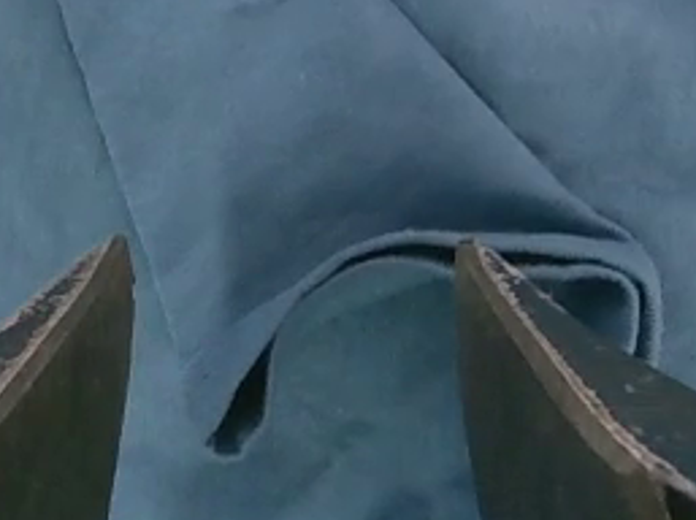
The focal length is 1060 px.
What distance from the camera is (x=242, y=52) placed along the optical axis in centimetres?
20.4

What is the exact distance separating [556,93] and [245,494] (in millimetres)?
97

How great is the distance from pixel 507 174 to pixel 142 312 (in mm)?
73

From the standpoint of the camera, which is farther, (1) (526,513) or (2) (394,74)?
(2) (394,74)

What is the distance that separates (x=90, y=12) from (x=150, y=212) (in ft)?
0.136

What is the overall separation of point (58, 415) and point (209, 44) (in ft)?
0.380

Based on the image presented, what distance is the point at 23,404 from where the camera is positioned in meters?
0.092

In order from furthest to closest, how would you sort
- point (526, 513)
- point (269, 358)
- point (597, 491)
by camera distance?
point (269, 358) → point (526, 513) → point (597, 491)

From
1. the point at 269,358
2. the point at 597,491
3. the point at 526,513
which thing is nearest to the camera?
the point at 597,491

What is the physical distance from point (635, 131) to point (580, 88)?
0.014 meters

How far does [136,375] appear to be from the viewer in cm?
19.8

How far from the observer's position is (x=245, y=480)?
199 millimetres

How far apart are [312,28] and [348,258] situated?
50 mm

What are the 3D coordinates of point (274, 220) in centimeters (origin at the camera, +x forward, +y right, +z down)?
(19.9, -1.4, -0.8)

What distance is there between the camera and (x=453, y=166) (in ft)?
0.637

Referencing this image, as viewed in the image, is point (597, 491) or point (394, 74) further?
point (394, 74)

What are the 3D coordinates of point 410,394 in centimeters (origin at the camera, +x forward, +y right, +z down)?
(19.7, 1.1, 2.4)

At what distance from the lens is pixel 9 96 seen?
0.682 feet

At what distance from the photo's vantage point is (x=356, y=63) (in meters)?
0.200

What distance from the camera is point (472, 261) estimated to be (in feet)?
0.455

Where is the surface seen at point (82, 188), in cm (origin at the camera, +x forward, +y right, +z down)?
(20.9, -5.3, -1.4)

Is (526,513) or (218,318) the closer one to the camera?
(526,513)

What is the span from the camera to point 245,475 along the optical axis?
0.652ft
